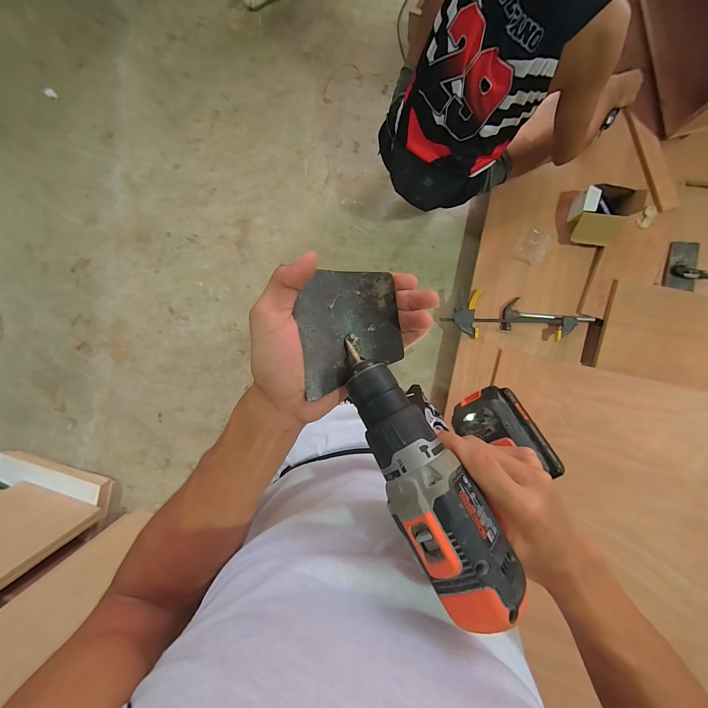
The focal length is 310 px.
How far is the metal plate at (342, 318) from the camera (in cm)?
26.0
